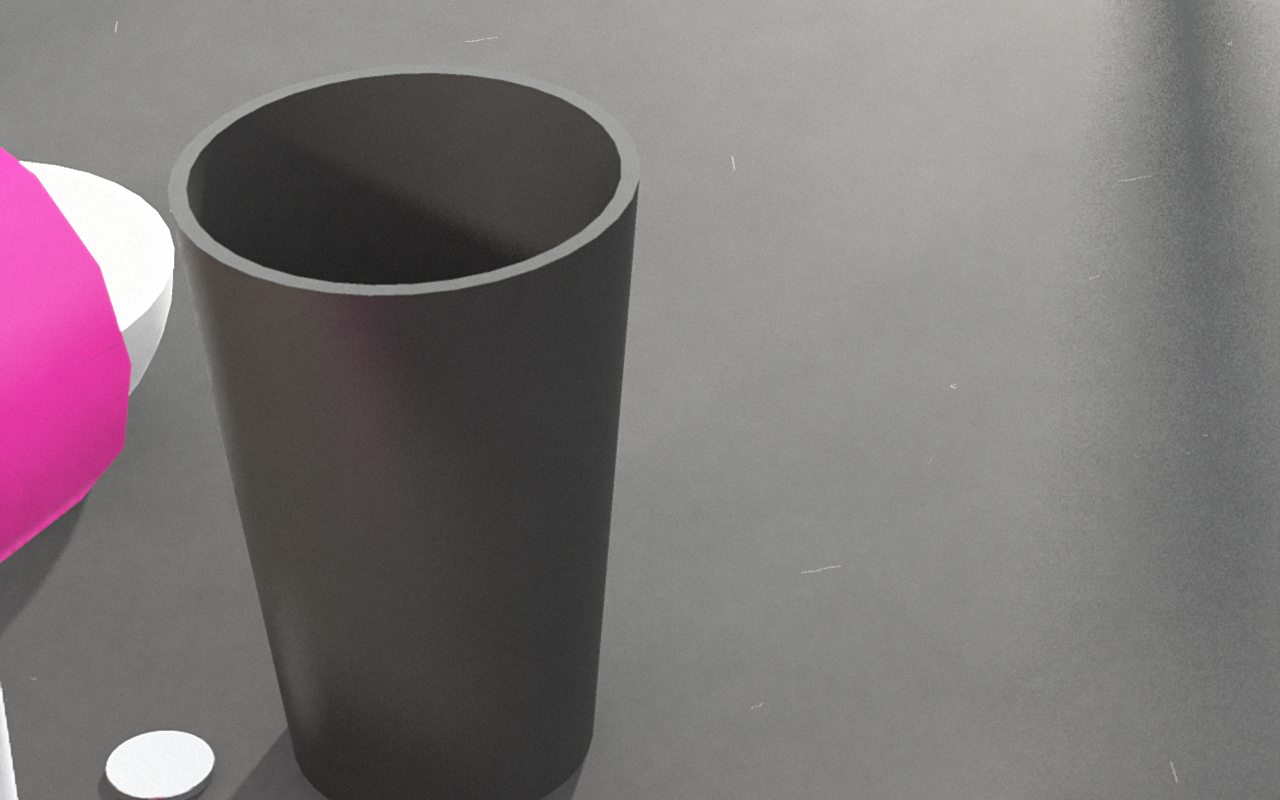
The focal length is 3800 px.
| the spot at pixel <87, 182> camera depth (cm) | 77.1 |
| the cup at <420, 411>–the coin at <160, 767> distance (cm) | 10.5 |
| estimated 3D distance, the spot at pixel <745, 295> to the spot at pixel <438, 562> (cm) | 19.7 |
| dist the spot at pixel <243, 563> to the spot at pixel <236, 317> (cm) | 13.2 |
